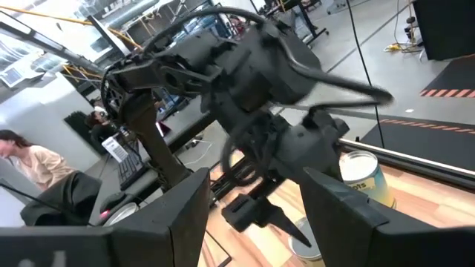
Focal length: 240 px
For alignment with the bluish-topped can at x=361, y=173, is a left correction of the hand required? Yes or no?

no

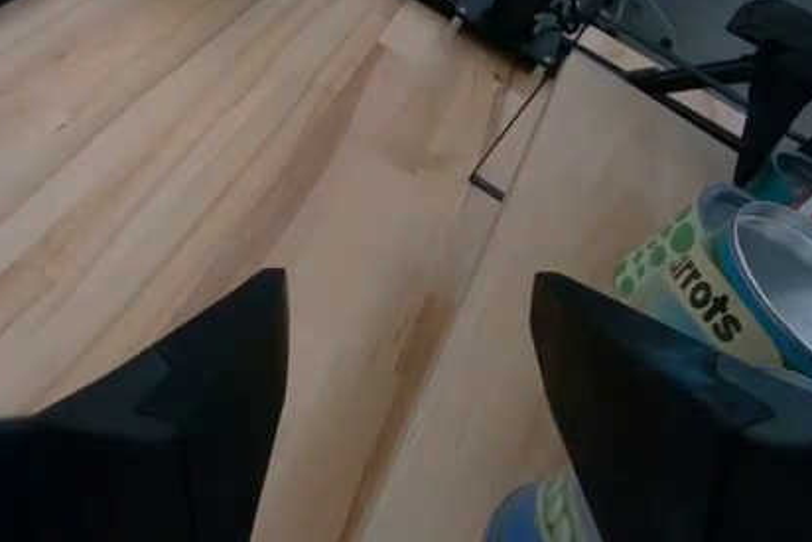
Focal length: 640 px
For alignment with the green-and-red labelled can at x=718, y=202, is a left correction of the hand required? Yes or no?

no

